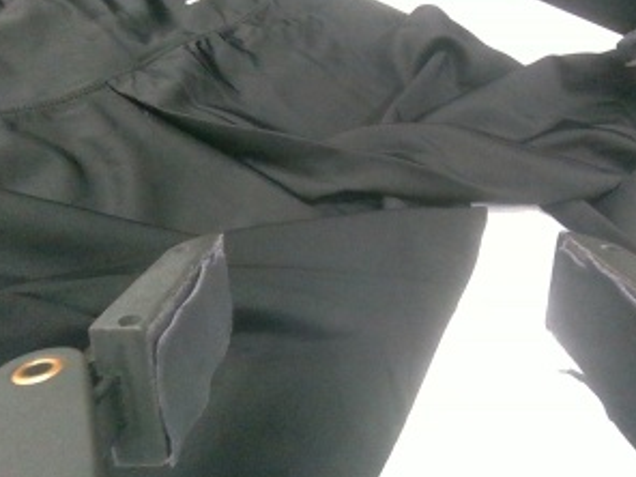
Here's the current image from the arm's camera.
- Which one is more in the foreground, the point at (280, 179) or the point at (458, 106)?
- The point at (280, 179).
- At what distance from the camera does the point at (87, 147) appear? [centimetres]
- 21.4 cm.
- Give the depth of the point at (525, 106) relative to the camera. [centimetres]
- 27.4 cm.
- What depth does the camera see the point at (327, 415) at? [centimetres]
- 14.6 cm.
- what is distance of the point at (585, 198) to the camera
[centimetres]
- 24.0 cm.
